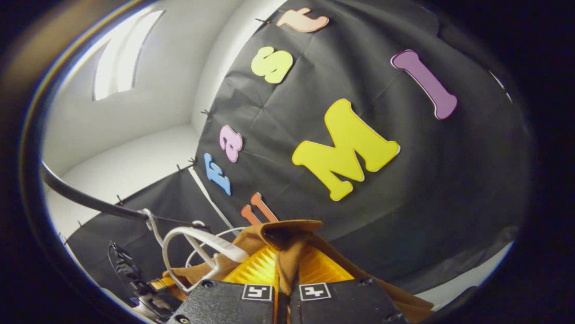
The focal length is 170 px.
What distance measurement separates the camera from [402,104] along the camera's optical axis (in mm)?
396

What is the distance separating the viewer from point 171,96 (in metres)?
1.629

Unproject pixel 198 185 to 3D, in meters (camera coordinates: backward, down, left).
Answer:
(-1.263, 0.214, 0.762)

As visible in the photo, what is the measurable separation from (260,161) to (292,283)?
0.749 metres

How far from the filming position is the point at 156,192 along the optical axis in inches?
40.90

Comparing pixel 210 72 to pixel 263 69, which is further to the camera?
pixel 210 72

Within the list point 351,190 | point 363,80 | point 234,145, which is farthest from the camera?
point 234,145

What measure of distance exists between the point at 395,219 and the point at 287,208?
47.7 cm

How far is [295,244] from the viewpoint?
0.112 metres

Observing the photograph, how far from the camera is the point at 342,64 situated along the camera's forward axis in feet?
1.574

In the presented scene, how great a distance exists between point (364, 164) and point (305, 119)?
29.4cm

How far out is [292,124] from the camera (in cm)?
67.1

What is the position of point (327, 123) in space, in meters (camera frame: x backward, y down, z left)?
(-0.564, -0.155, -0.143)

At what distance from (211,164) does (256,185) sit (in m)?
0.485

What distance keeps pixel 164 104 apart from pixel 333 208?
238.1 cm

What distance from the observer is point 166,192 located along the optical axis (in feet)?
3.602

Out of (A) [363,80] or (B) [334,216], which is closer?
(A) [363,80]

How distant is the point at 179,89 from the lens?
1.659 meters

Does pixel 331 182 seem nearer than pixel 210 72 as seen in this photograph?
Yes

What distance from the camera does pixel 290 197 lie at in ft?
2.375

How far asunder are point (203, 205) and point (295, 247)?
4.038 ft

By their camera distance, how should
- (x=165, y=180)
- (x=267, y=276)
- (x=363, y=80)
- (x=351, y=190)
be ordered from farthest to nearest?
(x=165, y=180), (x=351, y=190), (x=363, y=80), (x=267, y=276)

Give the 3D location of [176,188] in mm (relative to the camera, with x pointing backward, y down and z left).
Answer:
(-1157, 235, 939)
